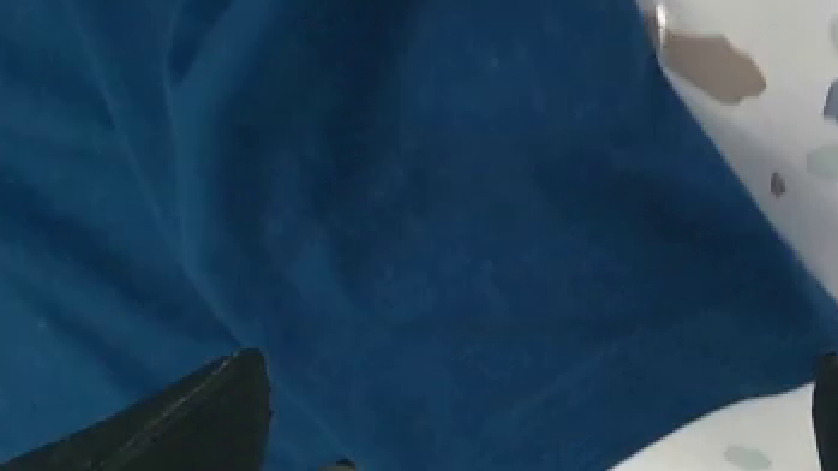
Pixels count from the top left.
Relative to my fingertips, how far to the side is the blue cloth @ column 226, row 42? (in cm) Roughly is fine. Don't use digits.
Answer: left six centimetres
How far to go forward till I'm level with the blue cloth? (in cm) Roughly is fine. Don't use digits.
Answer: eight centimetres
